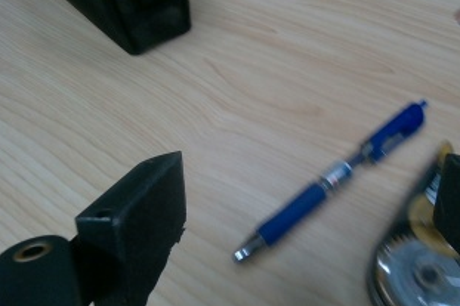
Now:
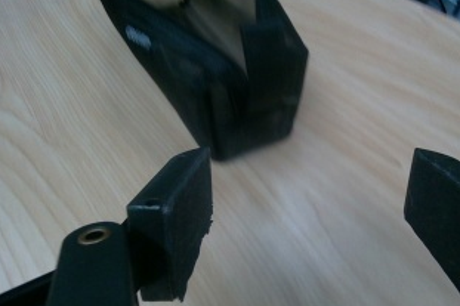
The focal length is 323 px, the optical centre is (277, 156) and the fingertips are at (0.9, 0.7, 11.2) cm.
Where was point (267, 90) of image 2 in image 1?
out of view
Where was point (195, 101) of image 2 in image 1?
out of view
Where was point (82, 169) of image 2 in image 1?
[25, 79]
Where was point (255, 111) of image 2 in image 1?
[149, 2]
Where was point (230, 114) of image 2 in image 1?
[129, 1]
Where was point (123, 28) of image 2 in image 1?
out of view
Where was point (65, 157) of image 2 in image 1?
[9, 75]
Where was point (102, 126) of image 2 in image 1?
[35, 52]
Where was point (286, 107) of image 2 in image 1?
[176, 0]
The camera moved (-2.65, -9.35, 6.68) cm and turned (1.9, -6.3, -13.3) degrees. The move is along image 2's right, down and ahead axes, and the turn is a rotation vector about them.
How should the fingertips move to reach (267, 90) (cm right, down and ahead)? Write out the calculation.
In image 1: out of view, so can't triangulate
Depth by eye: about 16.2 cm
Right of the camera = (x - centre x) * depth / focal length = (267 - 277) * 16.2 / 323 = -0.5 cm
Down from the camera = (y - centre y) * depth / focal length = (90 - 156) * 16.2 / 323 = -3.3 cm
From the fingertips = (right, down, depth) - fingertips = (-0.5, -3.3, 16.2) - (0.9, 0.7, 11.2) = (-1.4, -4.0, 5.0) cm
Between the fingers? no
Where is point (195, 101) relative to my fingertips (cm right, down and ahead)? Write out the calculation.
In image 1: out of view, so can't triangulate
Depth by eye: about 15.5 cm
Right of the camera = (x - centre x) * depth / focal length = (195 - 277) * 15.5 / 323 = -3.9 cm
Down from the camera = (y - centre y) * depth / focal length = (101 - 156) * 15.5 / 323 = -2.6 cm
From the fingertips = (right, down, depth) - fingertips = (-3.9, -2.6, 15.5) - (0.9, 0.7, 11.2) = (-4.8, -3.3, 4.3) cm
Between the fingers? no
